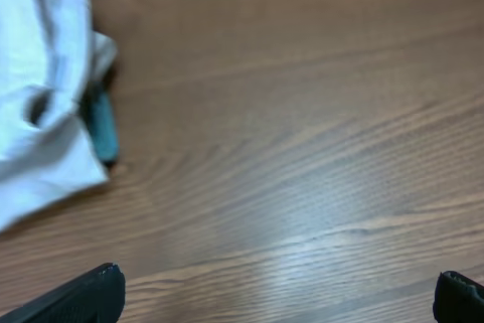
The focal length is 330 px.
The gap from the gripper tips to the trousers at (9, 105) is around 28 centimeters.
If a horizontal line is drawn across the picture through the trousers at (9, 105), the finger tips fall below it.
